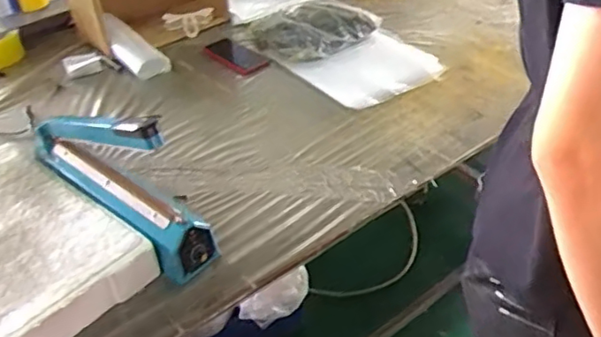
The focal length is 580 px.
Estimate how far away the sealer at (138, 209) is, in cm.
88.2
